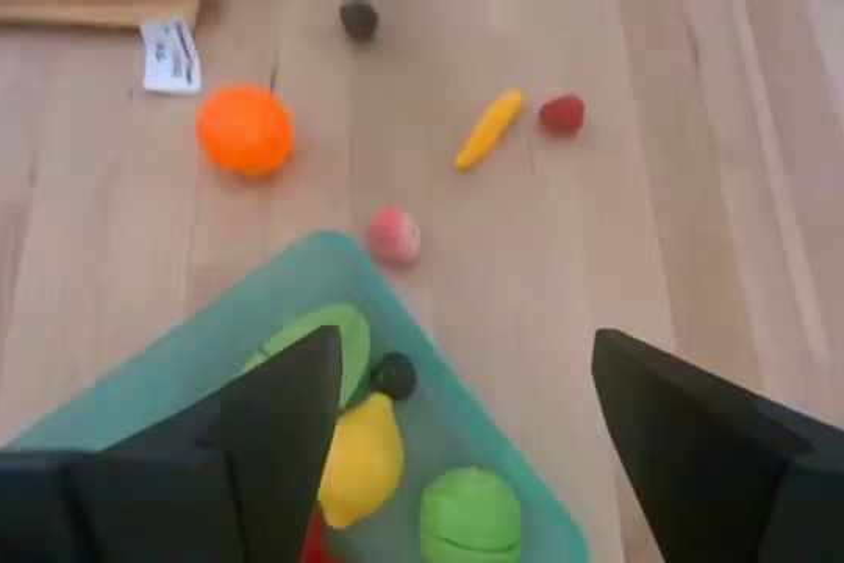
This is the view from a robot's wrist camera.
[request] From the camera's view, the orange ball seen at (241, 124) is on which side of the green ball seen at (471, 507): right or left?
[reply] left
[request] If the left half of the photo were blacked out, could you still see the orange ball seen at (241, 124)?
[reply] no
